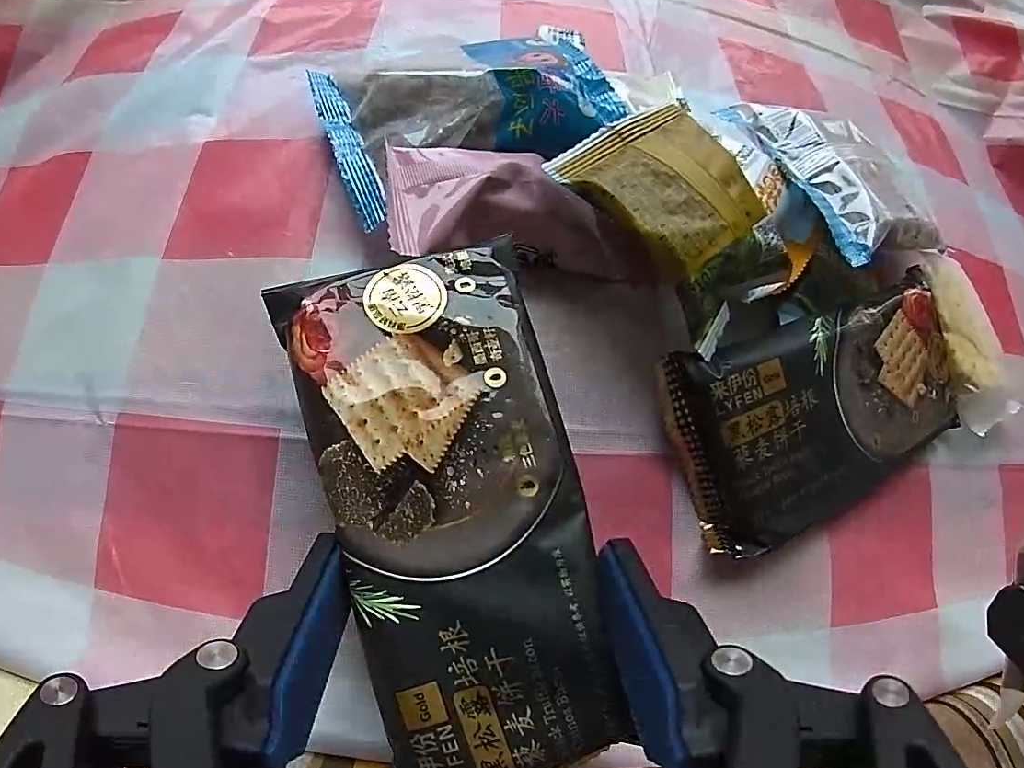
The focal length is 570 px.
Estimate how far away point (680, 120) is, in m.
0.150
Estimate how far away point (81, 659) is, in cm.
12.9
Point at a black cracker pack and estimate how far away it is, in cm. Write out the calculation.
Pixel: (433, 428)
Endpoints: (344, 549), (580, 490)
Apparent size = √((580 - 344)² + (549 - 490)²) = 243 px
Actual size ≈ 5.1 cm
Distance = focal length × actual size / apparent size = 570 × 5.1 / 243 = 12.0 cm
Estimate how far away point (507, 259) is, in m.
0.134
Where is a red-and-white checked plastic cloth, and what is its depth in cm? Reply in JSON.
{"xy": [70, 158], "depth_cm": 18.5}
